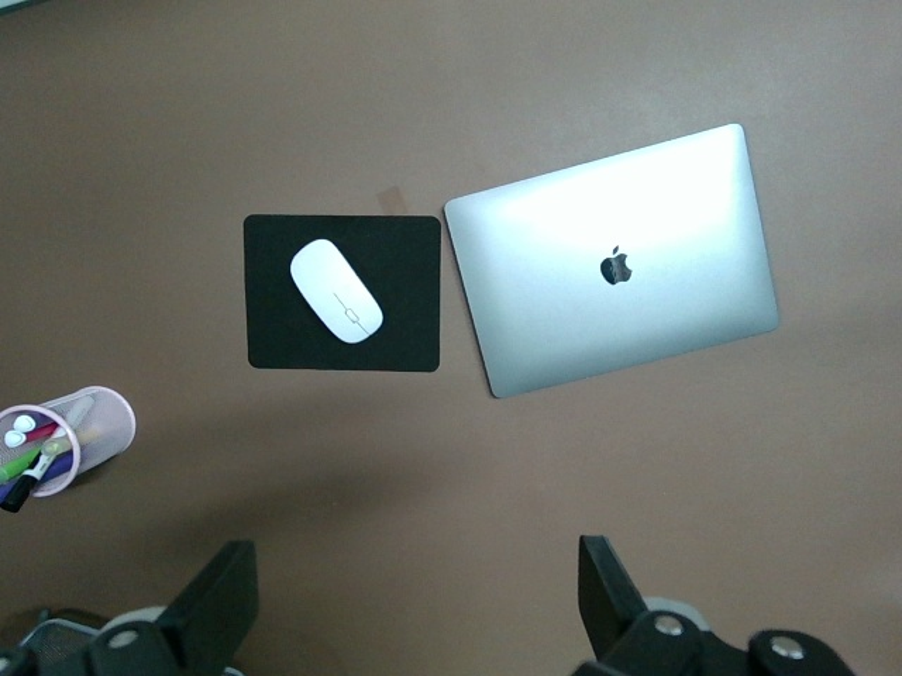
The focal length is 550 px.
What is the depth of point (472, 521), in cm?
60.1
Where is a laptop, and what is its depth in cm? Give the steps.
Position in the image: (622, 261)
Edge pixels: (467, 301), (760, 225)
Size in pixels = sqrt((760 - 467)^2 + (301 - 225)^2) = 303 px
True size ≈ 30.2 cm
Distance from the camera = focal length * true size / size in pixels = 550 * 30.2 / 303 = 54.8 cm
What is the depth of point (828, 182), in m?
0.536
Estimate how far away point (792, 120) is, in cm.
53.0
